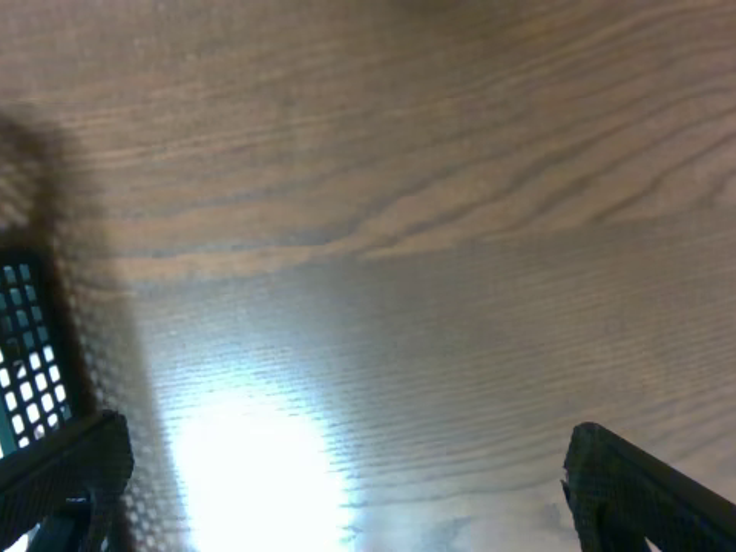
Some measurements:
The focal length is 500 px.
Input: How far off is the surface at (137, 161) from whoever took this picture?
Output: 29.2 centimeters
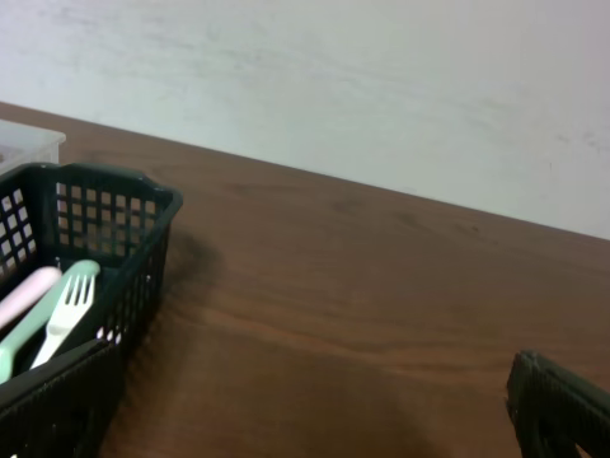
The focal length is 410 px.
Input: How far off is the surface at (75, 223) from whoever took this picture?
Output: 34.1 centimeters
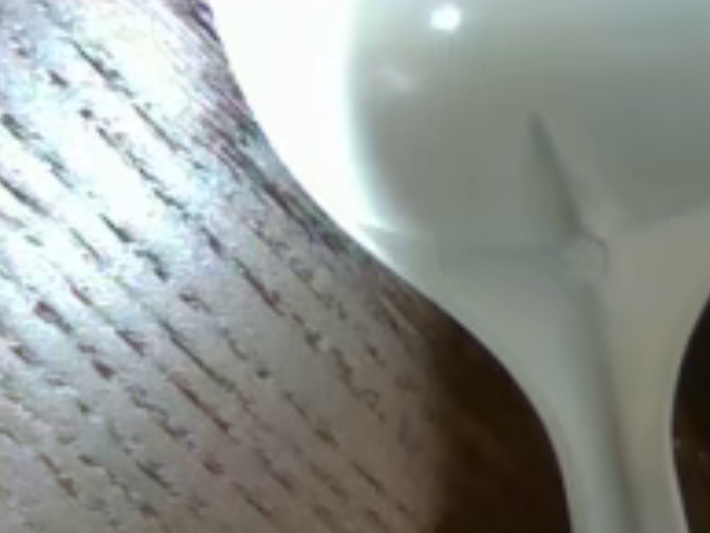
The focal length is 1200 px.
Input: How far off is the surface at (318, 23) from whoever took this picture?
Output: 7.3 centimeters
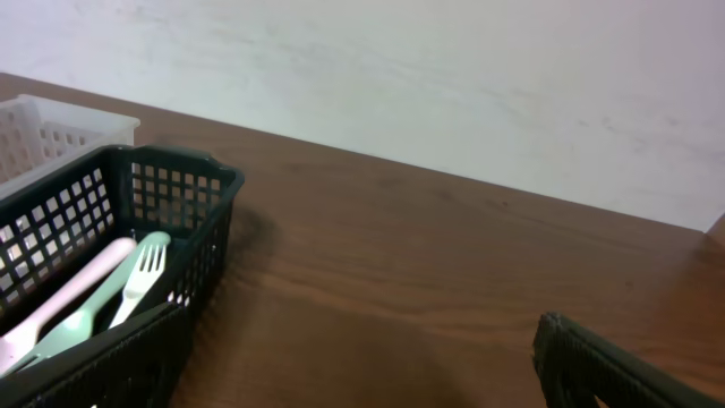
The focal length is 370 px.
Input: How far off is the surface at (393, 277) from whoever took this picture?
Output: 37.1 centimeters
